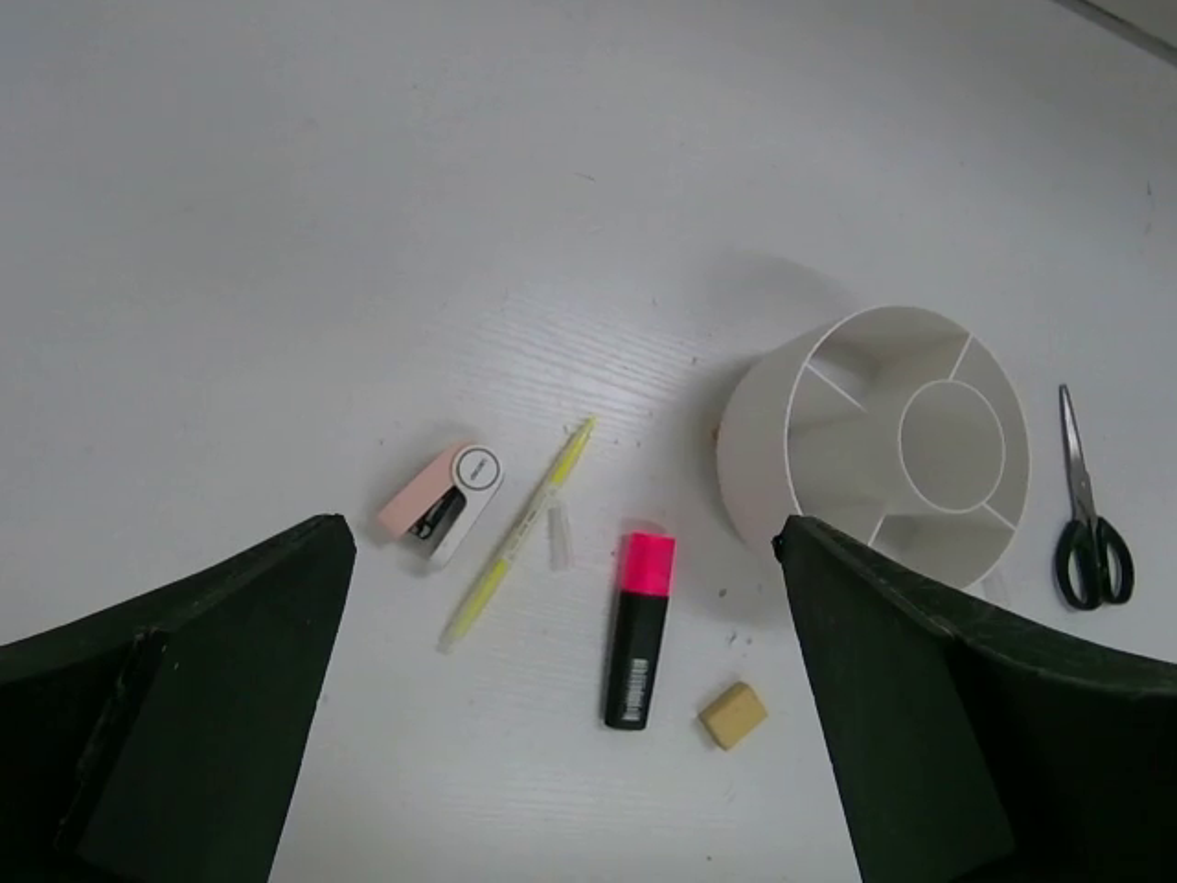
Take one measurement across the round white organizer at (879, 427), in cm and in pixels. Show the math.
Physical size ≈ 16.0 cm
Edges: (722, 423), (1029, 457)
Size in the image = √((1029 - 722)² + (457 - 423)²) = 309 px
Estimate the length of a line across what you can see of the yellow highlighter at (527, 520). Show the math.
Physical size ≈ 14.6 cm
Edges: (443, 650), (595, 419)
Size in the image = √((595 - 443)² + (650 - 419)²) = 277 px
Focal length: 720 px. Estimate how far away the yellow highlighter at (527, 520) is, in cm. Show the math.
Depth = focal length · physical size / size in the image = 720 · 14.6 / 277 = 37.9 cm
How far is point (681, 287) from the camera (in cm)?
42.6
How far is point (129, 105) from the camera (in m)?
0.35
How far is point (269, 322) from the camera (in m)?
0.36
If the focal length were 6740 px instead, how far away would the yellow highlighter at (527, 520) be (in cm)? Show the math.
Depth = focal length · physical size / size in the image = 6740 · 14.6 / 277 = 355.2 cm
